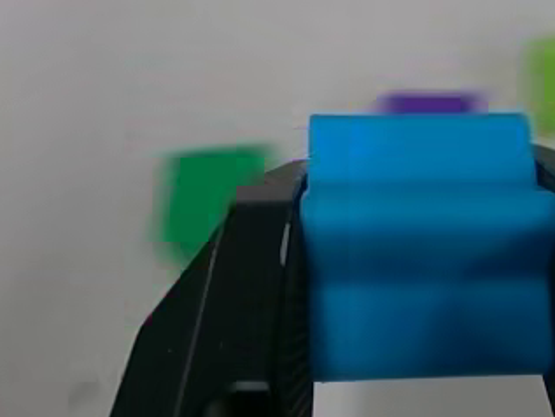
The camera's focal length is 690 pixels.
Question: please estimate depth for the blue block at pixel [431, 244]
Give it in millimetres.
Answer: 73 mm

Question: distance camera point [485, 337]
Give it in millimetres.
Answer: 77 mm

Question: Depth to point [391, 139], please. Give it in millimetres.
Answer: 80 mm

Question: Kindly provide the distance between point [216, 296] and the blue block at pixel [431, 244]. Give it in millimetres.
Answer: 23 mm

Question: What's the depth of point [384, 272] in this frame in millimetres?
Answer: 75 mm

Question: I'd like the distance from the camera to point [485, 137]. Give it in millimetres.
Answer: 80 mm

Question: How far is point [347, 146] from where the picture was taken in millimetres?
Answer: 79 mm

